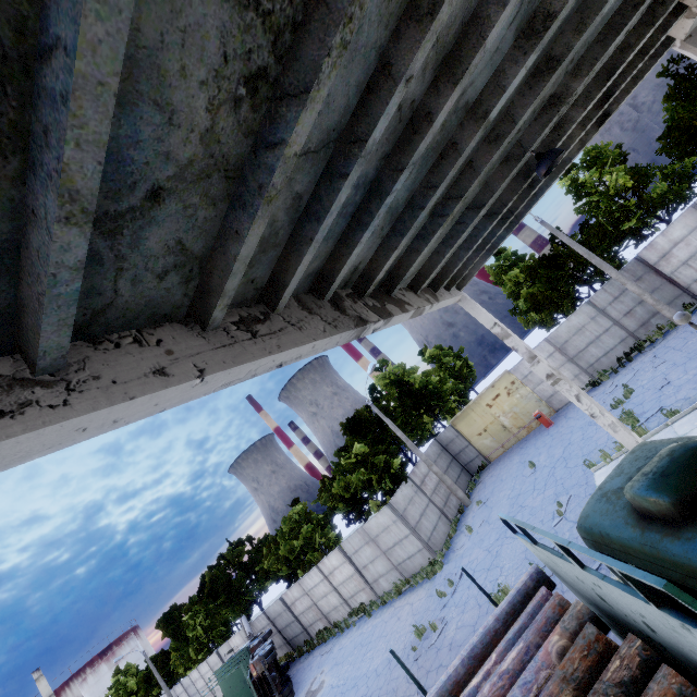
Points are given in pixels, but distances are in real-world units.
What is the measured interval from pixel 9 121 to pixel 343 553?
24631 millimetres

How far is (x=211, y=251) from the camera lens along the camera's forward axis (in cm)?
293

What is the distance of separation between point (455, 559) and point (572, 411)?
10548 mm

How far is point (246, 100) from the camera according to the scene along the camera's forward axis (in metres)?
2.23

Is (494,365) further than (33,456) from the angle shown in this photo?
Yes

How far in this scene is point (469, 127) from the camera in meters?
4.61

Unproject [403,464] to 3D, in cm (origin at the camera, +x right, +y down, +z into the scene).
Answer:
(341, 719, 2161)

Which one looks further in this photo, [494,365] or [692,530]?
[494,365]

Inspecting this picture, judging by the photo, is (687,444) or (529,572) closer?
(687,444)

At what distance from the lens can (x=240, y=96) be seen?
2.18 m

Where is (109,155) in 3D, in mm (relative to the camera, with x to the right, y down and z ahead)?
(-1266, -1024, 1846)

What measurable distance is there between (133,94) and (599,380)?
79.2 ft

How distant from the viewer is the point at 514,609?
454 cm

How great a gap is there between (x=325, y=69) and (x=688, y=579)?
5.15m

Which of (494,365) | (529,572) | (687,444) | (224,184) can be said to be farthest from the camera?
(494,365)

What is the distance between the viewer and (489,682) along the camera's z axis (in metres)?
3.78

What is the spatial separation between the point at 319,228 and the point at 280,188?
914 mm

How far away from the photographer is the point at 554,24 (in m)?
4.01

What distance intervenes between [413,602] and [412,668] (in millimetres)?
4367

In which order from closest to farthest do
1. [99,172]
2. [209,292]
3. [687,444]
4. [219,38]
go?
[99,172]
[219,38]
[209,292]
[687,444]

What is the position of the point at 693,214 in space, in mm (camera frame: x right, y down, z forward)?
(16845, -6573, 17031)

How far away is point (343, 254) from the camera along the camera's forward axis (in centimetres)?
468

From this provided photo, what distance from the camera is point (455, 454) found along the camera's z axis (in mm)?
25859
